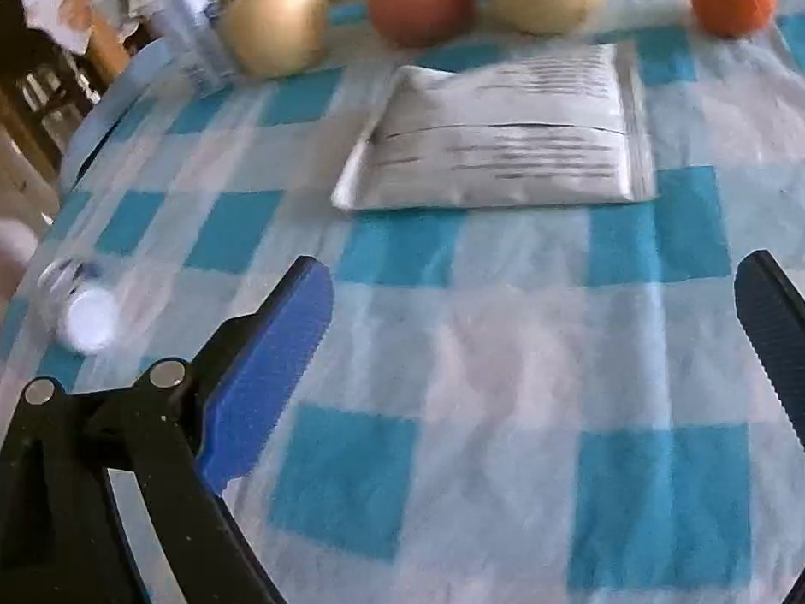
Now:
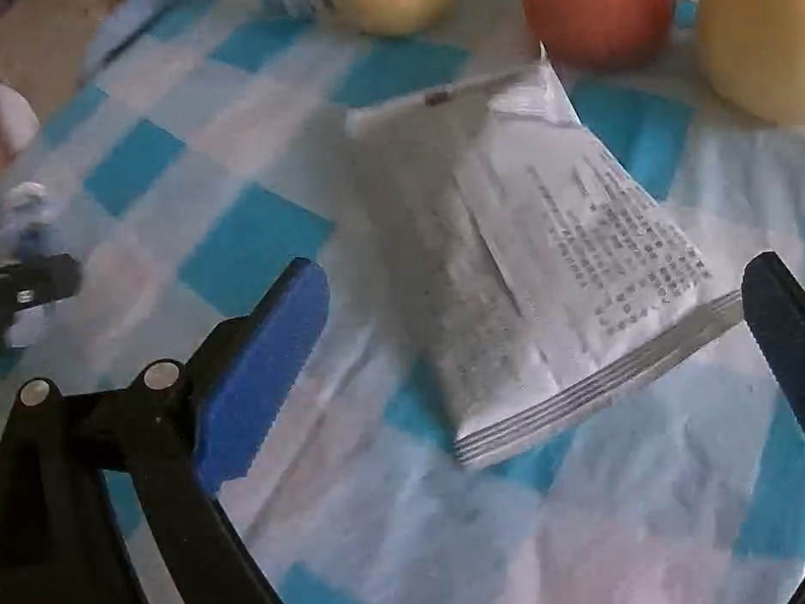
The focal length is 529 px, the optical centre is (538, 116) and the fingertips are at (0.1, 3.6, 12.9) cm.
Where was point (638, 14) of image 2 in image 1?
out of view
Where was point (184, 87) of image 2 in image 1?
[153, 160]
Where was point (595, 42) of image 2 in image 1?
[422, 26]
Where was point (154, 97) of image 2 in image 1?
[131, 176]
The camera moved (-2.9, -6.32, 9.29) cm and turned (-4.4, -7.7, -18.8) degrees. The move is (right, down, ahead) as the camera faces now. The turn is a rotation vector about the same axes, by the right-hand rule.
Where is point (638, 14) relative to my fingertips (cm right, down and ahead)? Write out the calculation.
Same point in image 1: out of view, so can't triangulate
Depth by eye ≈ 22.1 cm
Right of the camera ≈ 4.3 cm
Down from the camera ≈ -4.4 cm
From the fingertips = (right, down, depth) - fingertips = (4.3, -4.4, 22.1) - (0.1, 3.6, 12.9) = (4.2, -8.0, 9.2) cm
Between the fingers? no
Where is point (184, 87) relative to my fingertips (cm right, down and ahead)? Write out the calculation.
Same point in image 1: (153, 160)
Lens distortion: too large to triangulate
Depth by eye ≈ 26.1 cm
Right of the camera ≈ -21.0 cm
Down from the camera ≈ -1.7 cm
From the fingertips = (right, down, depth) - fingertips = (-21.0, -1.7, 26.1) - (0.1, 3.6, 12.9) = (-21.1, -5.3, 13.2) cm
Between the fingers? no
